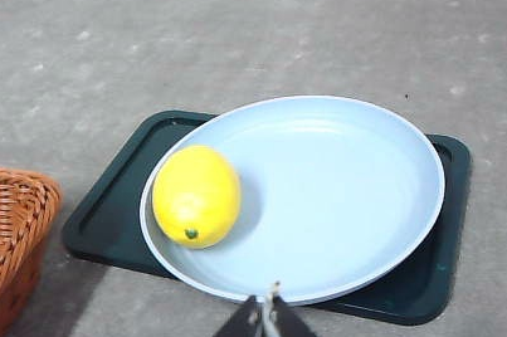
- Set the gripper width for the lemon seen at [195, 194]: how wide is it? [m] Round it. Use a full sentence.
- For the lemon seen at [195, 194], the width is 0.06 m.
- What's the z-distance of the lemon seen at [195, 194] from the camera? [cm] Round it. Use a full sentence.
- The lemon seen at [195, 194] has a depth from the camera of 34 cm.
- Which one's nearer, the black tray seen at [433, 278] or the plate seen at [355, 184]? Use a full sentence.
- In the comparison between the black tray seen at [433, 278] and the plate seen at [355, 184], the closer to the camera is the black tray.
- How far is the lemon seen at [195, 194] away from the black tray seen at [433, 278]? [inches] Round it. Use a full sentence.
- The 3D distance between the lemon seen at [195, 194] and the black tray seen at [433, 278] comes to 6 in.
